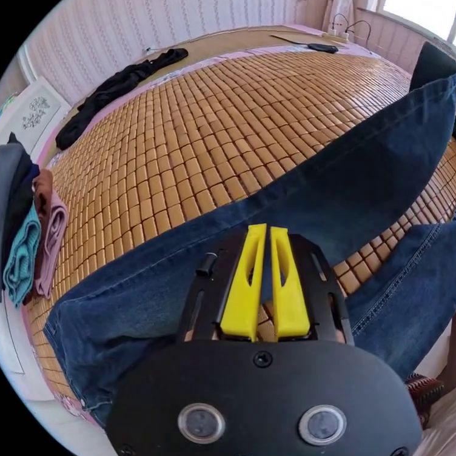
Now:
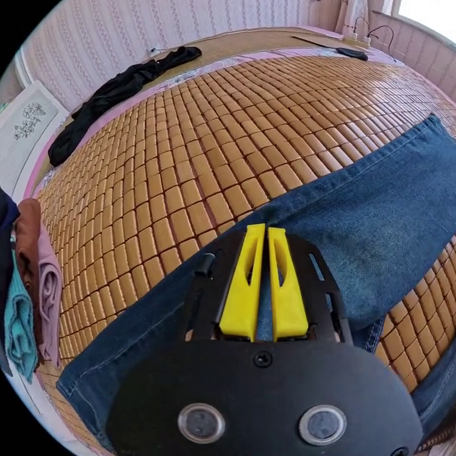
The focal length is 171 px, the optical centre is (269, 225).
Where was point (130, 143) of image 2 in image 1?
[126, 127]
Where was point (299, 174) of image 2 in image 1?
[230, 136]
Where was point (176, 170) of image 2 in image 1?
[155, 140]
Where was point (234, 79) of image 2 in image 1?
[207, 77]
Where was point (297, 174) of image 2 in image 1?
[229, 136]
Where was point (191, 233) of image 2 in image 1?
[157, 173]
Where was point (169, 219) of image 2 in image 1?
[146, 167]
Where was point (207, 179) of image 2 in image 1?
[172, 144]
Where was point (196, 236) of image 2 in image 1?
[159, 174]
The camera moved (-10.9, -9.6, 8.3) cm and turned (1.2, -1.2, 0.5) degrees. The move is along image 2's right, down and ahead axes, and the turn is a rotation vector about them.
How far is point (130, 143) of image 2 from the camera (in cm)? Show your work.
Match in image 1: (126, 127)
Lens distortion: too large to triangulate
Estimated depth ~ 25.7 cm
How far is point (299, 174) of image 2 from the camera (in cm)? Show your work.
Match in image 1: (230, 136)
Lens distortion: too large to triangulate
Estimated depth ~ 21.6 cm
